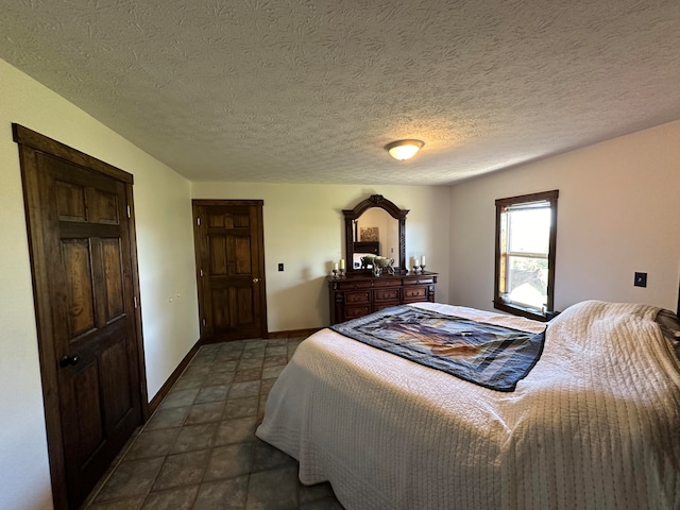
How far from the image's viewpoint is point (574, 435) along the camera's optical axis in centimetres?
91

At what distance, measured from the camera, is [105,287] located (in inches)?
73.3

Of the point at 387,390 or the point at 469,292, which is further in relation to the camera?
the point at 469,292

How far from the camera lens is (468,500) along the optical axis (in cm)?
102

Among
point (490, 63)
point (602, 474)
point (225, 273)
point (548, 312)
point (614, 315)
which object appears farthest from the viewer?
point (225, 273)

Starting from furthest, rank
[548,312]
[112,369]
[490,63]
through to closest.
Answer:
[548,312]
[112,369]
[490,63]

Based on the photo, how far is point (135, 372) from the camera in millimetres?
2193

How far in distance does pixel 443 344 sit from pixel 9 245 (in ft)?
7.54

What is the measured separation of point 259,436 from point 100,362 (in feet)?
3.90

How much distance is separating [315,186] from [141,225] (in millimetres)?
2326

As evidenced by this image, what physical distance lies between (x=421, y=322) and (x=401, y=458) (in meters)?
1.15

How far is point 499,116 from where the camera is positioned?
6.07 feet

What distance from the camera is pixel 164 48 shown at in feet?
3.65

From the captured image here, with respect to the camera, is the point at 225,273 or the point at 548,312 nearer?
the point at 548,312

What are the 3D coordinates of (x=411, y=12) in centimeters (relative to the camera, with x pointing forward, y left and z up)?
(96, -25, 86)

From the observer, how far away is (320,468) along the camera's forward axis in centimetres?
162

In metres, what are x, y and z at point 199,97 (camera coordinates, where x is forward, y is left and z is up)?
(1.51, 0.78, 0.87)

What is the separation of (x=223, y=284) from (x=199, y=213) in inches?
41.3

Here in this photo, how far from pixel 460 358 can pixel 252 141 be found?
2.20m

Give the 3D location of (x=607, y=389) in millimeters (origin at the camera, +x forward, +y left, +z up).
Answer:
(977, -955, -480)

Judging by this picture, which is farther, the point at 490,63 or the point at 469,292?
the point at 469,292

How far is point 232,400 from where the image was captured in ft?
8.32

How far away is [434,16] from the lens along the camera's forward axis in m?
0.99
